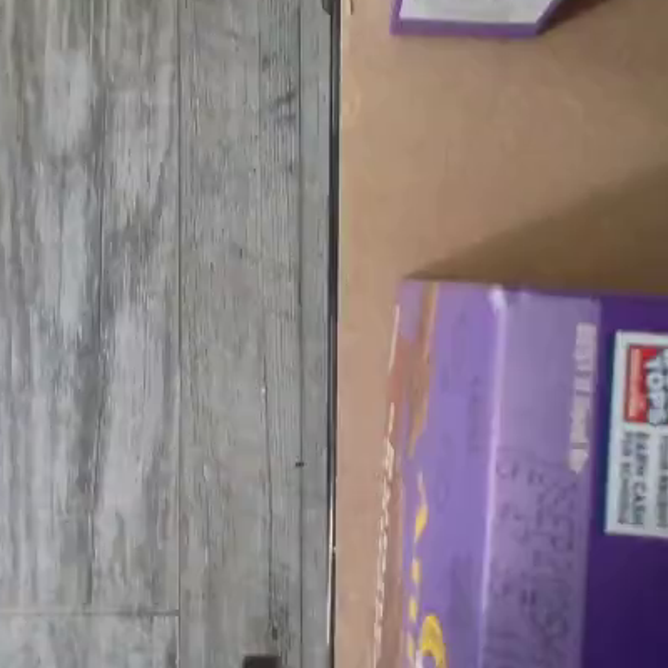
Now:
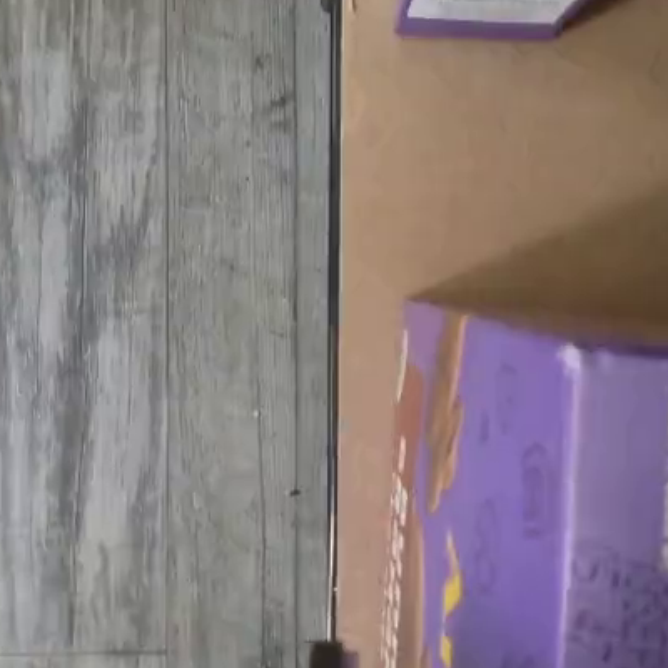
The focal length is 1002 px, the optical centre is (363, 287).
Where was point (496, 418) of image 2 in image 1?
[453, 362]
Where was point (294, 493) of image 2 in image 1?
[299, 464]
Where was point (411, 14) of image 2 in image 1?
[403, 15]
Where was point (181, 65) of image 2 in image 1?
[192, 64]
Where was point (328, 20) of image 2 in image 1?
[329, 21]
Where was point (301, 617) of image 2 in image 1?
[305, 579]
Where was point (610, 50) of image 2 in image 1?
[590, 48]
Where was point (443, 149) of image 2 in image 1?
[434, 140]
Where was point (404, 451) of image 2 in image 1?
[393, 415]
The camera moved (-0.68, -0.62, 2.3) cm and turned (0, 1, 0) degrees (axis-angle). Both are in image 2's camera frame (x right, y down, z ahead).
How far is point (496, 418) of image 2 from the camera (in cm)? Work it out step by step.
Match in image 1: (453, 362)
Lens distortion: small
Corrected for the turn = (453, 362) rotated by (0, -1, 0) degrees = (435, 362)
Parallax in x = 435 - 496 = -61 px
Pixels from centre = 435 - 363 = 72 px
Depth = (focal length × move right - pixels from centre × move ahead) / parallax = (1002 × (-0.68) - 72 × 2.3) / (-61) = (-681.36 - 165.6) / (-61) = -846.96 / (-61) = 13.9 cm
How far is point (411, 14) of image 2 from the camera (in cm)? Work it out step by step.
Match in image 1: (403, 15)
Lens distortion: small
Corrected for the turn = (403, 15) rotated by (0, -1, 0) degrees = (385, 15)
Parallax in x = 385 - 411 = -26 px
Pixels from centre = 385 - 363 = 22 px
Depth = (focal length × move right - pixels from centre × move ahead) / parallax = (1002 × (-0.68) - 22 × 2.3) / (-26) = (-681.36 - 50.6) / (-26) = -731.96 / (-26) = 28.2 cm
